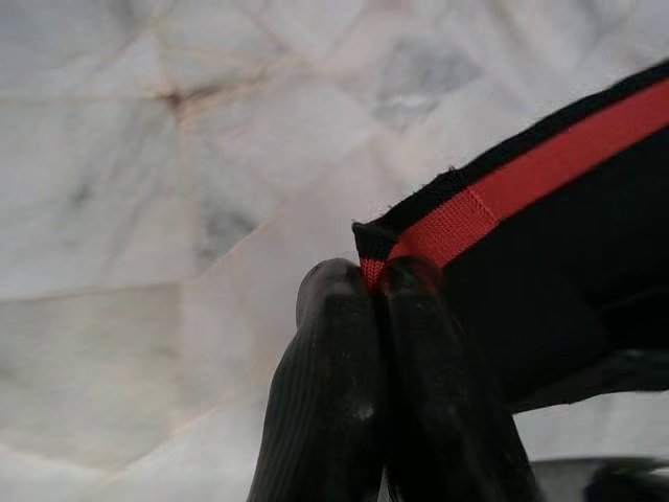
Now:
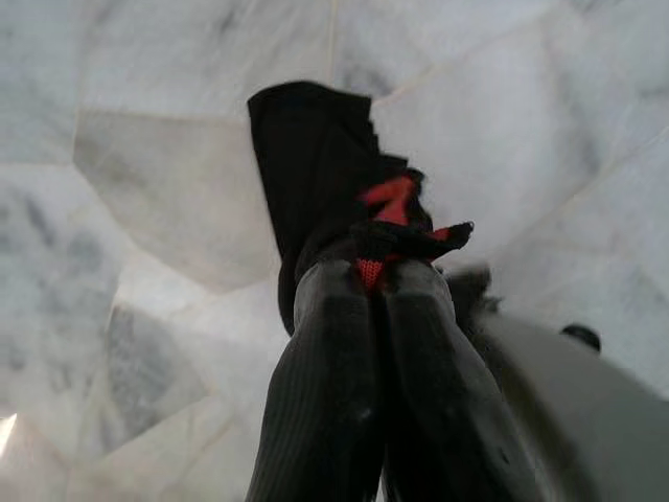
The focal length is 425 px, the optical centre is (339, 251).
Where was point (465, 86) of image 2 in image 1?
[320, 208]
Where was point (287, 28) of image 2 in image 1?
[145, 190]
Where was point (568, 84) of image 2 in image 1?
[404, 189]
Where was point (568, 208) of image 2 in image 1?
hidden
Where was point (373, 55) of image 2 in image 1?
[232, 199]
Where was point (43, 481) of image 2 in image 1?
out of view
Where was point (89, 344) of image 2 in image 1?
out of view
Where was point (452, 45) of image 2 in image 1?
[300, 177]
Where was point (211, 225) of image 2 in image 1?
[97, 398]
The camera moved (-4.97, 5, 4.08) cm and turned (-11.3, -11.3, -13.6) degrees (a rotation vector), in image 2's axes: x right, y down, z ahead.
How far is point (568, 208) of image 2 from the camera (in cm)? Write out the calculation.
Same point in image 1: hidden, so can't triangulate
Estimated depth: about 62.6 cm
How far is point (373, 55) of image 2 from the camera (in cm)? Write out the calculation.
Same point in image 1: (232, 199)
Lens distortion: small
Corrected for the turn = (232, 199) rotated by (11.3, 11.3, 13.6) degrees = (340, 99)
Shift in y = 99 - 55 = 44 px
Pixels from centre = 99 - 251 = -152 px
Depth = (focal length * move down - pixels from centre * move ahead) / shift = (425 * 5 - (-152) * 4.08) / 44 = (2125 - (-620.16)) / 44 = 2745.16 / 44 = 62.4 cm
